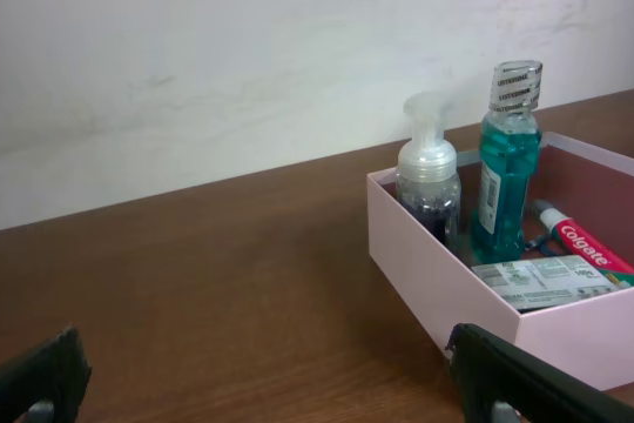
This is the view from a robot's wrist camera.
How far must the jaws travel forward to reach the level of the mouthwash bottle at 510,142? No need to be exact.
8in

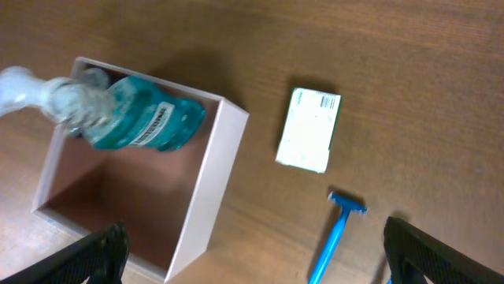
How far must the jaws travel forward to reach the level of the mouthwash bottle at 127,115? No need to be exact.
5in

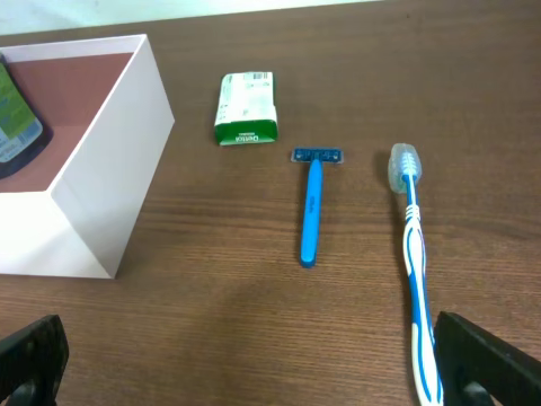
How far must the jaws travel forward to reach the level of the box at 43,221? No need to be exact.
5in

